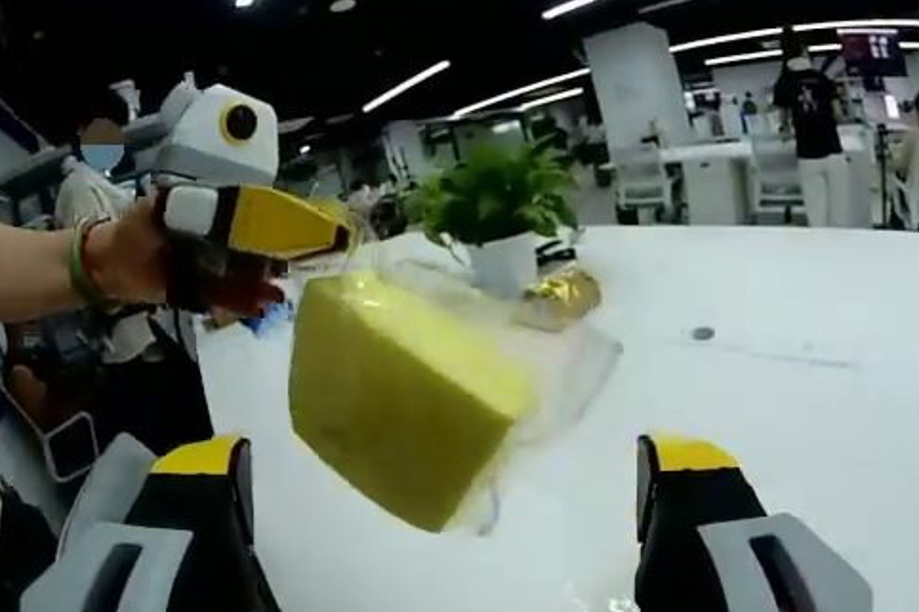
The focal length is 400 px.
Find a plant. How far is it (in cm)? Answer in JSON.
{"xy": [506, 191], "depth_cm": 76.9}
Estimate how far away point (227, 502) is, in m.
0.068
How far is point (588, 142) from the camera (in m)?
4.920
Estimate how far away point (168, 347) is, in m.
0.978
